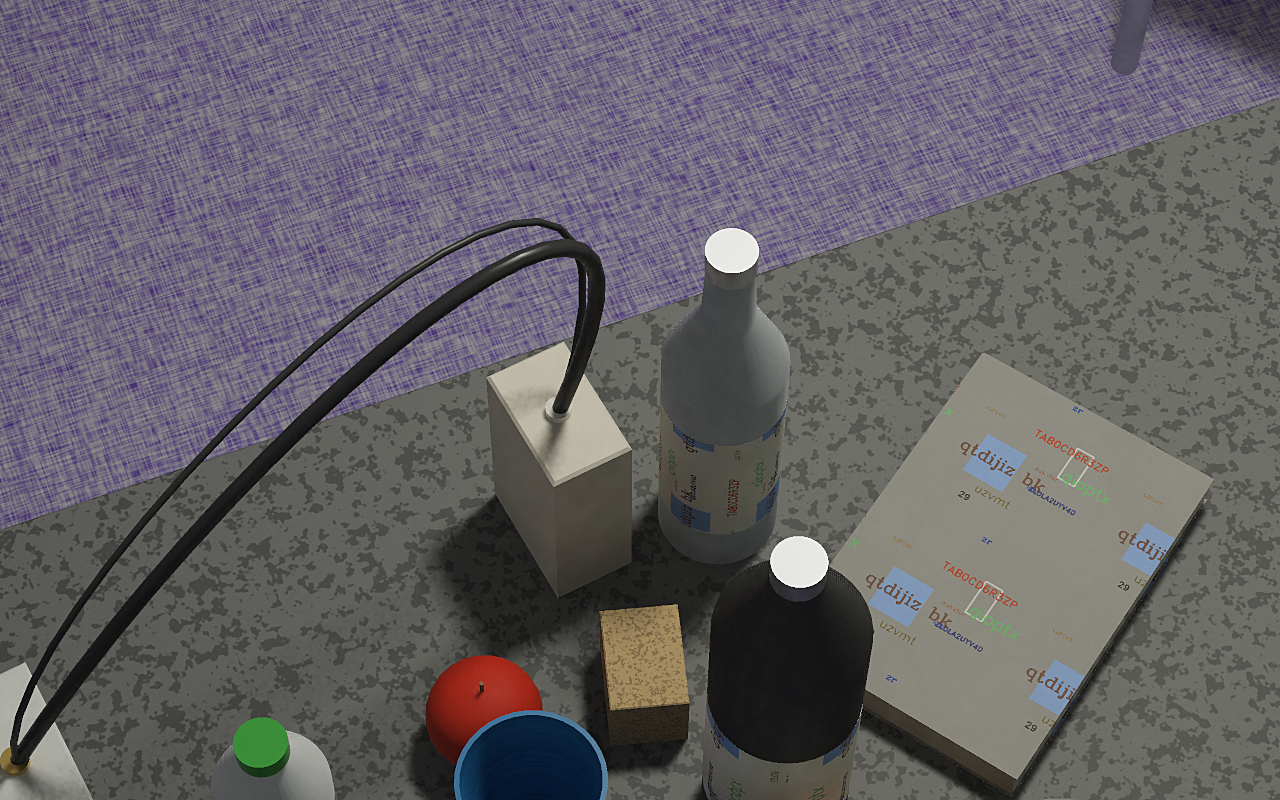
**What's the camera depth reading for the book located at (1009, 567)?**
roughly 1.86 m

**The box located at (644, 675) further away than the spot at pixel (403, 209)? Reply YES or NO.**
NO

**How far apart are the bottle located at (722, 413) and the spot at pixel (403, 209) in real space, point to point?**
roughly 1.32 m

